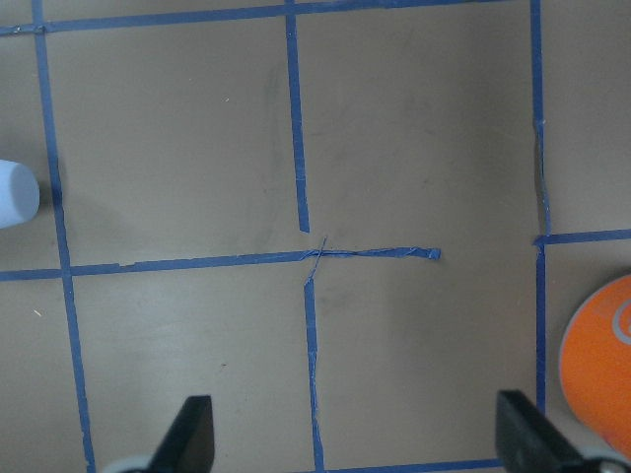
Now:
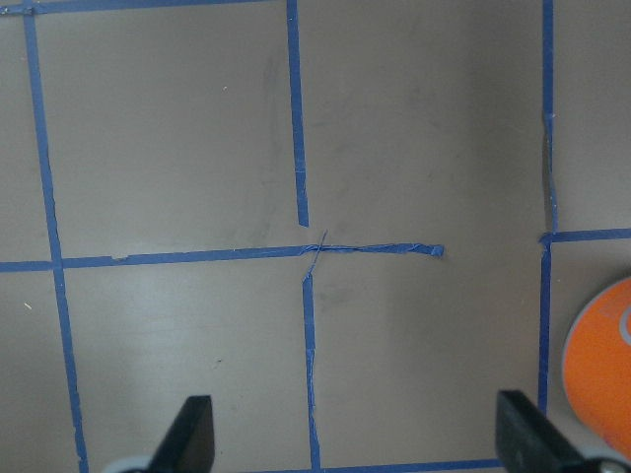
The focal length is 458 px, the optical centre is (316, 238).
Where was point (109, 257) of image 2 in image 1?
[117, 264]
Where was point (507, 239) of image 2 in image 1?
[502, 242]
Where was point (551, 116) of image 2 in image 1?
[542, 123]
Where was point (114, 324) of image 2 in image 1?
[122, 330]
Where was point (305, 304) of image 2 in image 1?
[306, 307]
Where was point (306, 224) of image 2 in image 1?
[307, 230]
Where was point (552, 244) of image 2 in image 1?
[546, 246]
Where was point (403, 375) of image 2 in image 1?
[404, 377]
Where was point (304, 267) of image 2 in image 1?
[305, 272]
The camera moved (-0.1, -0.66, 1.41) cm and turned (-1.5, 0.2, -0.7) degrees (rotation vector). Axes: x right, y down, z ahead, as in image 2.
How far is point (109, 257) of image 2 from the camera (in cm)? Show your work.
In image 1: (117, 264)
Lens distortion: small
Corrected for the turn = (117, 264) rotated by (1.5, -0.2, 0.7) degrees = (115, 250)
Parallax in y = 250 − 257 = -7 px, too small to triangulate
Depth ≈ 44.7 cm
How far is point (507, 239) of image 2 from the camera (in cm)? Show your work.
In image 1: (502, 242)
Lens distortion: small
Corrected for the turn = (502, 242) rotated by (1.5, -0.2, 0.7) degrees = (500, 232)
Parallax in x = 500 − 507 = -7 px, too small to triangulate
Depth ≈ 44.6 cm
